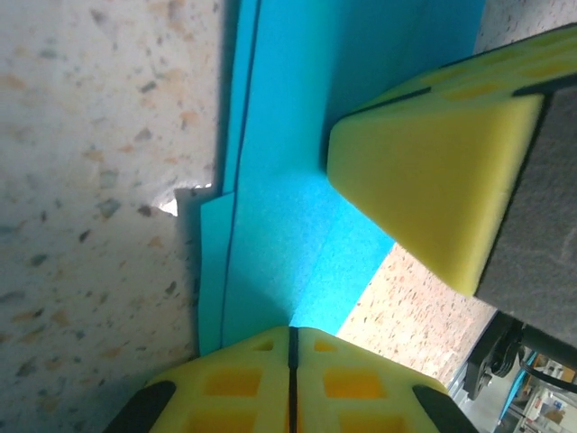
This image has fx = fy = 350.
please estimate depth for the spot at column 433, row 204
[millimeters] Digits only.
62
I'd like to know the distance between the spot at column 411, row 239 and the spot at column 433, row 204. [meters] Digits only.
0.009
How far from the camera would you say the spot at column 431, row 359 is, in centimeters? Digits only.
20.6
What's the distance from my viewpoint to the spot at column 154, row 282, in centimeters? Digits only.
6.2
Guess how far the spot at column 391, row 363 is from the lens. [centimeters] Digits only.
7.0
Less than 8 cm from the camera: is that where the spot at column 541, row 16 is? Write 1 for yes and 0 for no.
0
